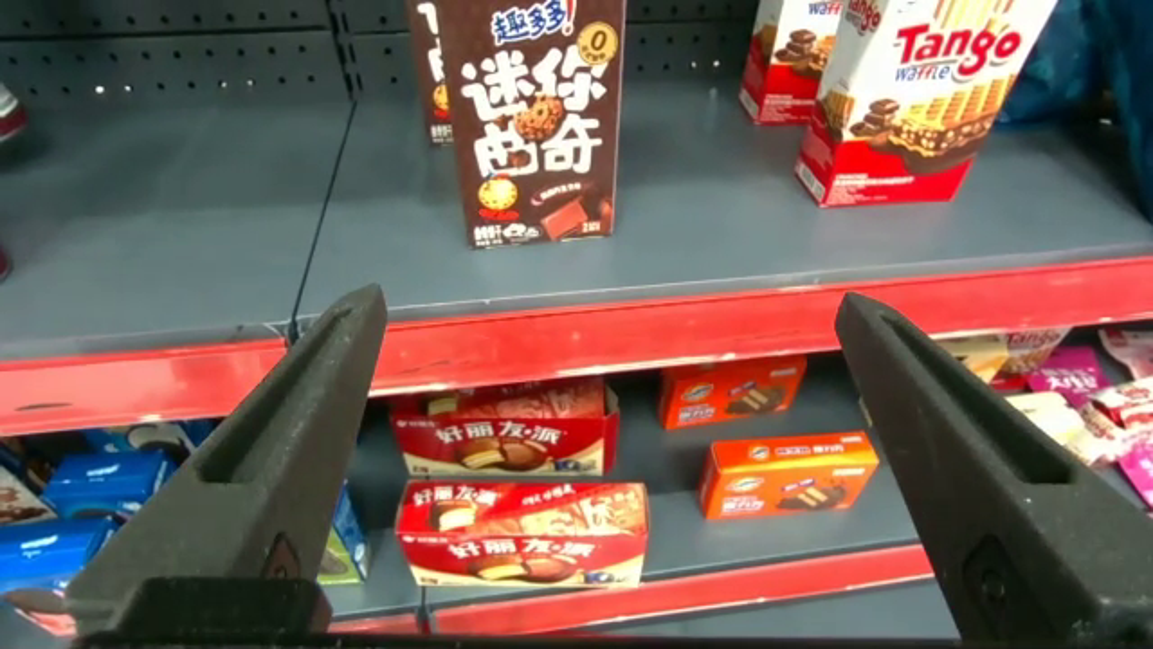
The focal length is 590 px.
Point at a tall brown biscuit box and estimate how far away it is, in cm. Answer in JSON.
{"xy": [534, 53], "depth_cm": 28.7}
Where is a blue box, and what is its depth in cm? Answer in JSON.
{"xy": [101, 485], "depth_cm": 56.2}
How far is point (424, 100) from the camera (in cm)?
42.8
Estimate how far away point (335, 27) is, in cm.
47.4
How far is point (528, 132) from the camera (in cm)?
31.3
